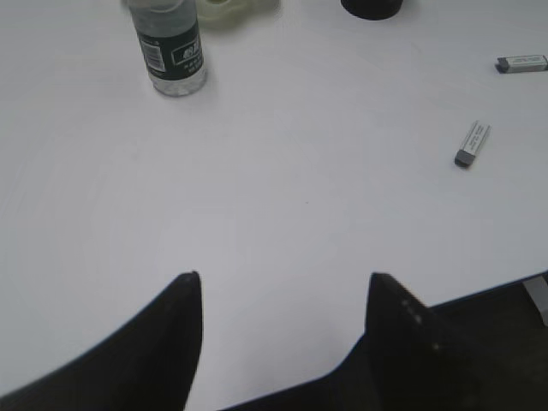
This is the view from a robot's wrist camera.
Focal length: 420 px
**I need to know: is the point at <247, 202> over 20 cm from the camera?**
Yes

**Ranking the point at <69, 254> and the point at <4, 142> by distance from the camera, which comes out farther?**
The point at <4, 142>

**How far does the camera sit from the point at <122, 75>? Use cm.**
Roughly 45.3 cm

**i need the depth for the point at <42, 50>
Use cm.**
Roughly 46.9 cm

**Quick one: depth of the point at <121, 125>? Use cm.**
Roughly 41.9 cm

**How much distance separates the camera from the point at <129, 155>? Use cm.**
Roughly 40.1 cm

